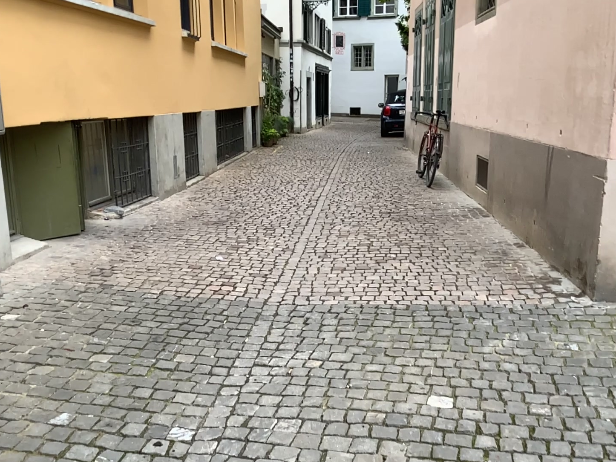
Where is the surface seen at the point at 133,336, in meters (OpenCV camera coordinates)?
(-1.00, 0.61, 3.89)

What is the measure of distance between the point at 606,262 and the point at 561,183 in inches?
32.8

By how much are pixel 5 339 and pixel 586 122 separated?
12.6 feet

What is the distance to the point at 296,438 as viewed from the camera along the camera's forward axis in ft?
9.09

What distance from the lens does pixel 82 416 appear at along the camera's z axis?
2.92 meters

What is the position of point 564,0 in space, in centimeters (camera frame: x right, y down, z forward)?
(181, -162, 481)

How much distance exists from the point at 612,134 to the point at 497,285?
1265mm

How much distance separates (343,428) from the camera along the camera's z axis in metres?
2.84

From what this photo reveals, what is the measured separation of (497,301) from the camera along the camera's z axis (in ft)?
14.6

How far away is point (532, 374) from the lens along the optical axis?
3.30m

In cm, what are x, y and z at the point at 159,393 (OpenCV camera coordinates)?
(-70, 77, 318)

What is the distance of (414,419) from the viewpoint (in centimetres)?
290

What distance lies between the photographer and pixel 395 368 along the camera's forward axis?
3.46 metres

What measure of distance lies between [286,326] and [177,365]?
2.71ft

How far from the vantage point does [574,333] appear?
3836 millimetres

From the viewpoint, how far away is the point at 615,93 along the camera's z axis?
4129 millimetres
